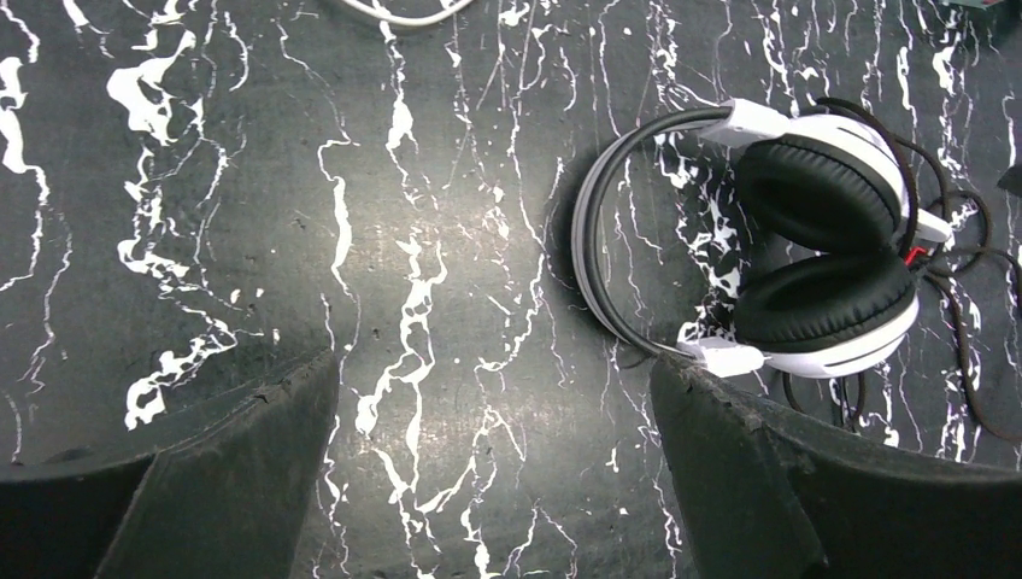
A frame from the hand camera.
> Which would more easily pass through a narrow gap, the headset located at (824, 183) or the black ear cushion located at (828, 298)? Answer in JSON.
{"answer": "the black ear cushion"}
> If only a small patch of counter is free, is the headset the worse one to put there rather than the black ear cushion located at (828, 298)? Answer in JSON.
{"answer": "yes"}
